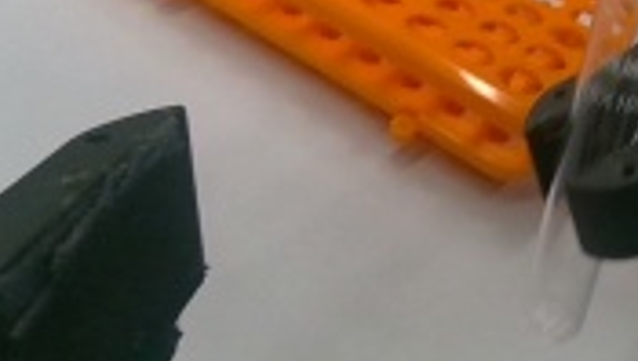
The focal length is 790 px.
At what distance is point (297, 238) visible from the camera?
296 millimetres

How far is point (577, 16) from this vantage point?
34.2 centimetres

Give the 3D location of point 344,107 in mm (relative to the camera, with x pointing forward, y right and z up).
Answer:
(348, 12, 32)

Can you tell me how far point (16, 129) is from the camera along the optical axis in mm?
318

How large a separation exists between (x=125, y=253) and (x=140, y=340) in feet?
0.034

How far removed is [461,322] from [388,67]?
0.382 ft

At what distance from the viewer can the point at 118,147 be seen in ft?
0.300

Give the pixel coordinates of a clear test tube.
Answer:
(607,103)

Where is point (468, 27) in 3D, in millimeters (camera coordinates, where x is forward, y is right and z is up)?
(319, 62, 63)

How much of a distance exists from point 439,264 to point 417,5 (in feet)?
0.355

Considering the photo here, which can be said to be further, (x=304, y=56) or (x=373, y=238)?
(x=304, y=56)

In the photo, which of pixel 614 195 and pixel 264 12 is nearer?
pixel 614 195

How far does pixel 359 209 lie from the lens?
0.308 meters

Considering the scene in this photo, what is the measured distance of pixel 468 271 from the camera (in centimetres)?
29.2

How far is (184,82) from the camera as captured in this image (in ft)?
1.141

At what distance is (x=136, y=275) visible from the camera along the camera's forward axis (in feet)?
0.294

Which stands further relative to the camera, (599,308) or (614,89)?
(599,308)

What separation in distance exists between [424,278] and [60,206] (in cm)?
21.8
